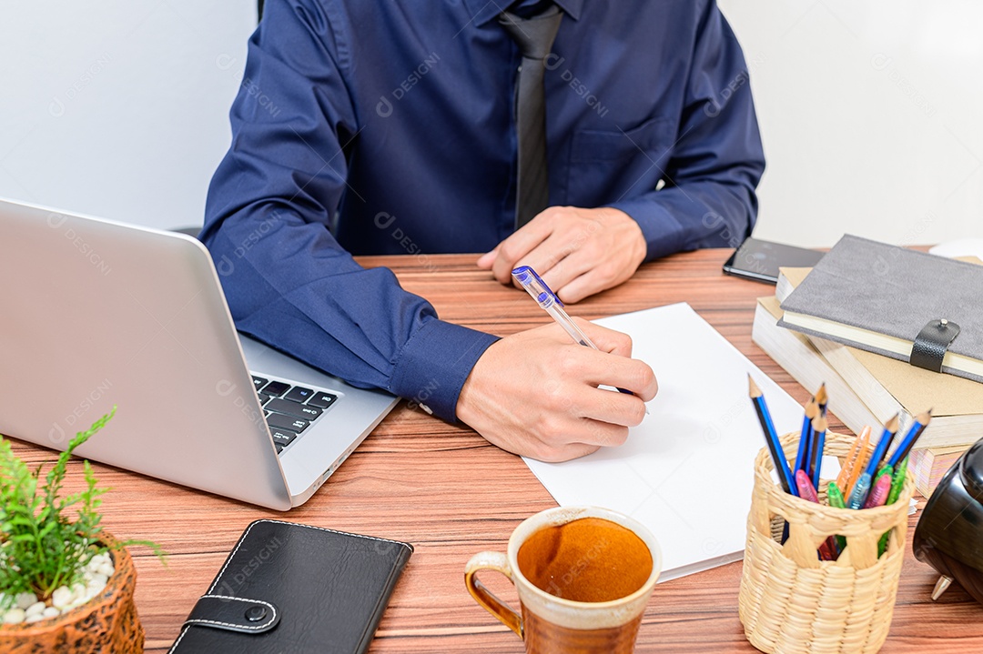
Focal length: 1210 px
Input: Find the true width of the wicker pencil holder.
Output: 3 inches
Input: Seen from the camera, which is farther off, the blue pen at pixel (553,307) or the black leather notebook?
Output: the blue pen
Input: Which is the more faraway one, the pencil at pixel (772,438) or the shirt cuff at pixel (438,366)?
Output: the shirt cuff
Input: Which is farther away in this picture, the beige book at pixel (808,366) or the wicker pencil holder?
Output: the beige book
